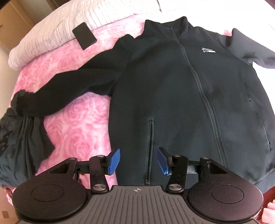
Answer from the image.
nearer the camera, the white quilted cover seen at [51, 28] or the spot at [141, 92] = spot at [141, 92]
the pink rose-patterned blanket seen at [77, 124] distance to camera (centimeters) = 33.8
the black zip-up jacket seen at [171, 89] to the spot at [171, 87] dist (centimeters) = 0.6
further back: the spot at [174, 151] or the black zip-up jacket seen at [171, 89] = black zip-up jacket seen at [171, 89]
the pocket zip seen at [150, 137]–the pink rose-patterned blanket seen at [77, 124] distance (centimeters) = 20.5
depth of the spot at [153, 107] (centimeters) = 31.3
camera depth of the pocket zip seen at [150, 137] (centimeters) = 28.9
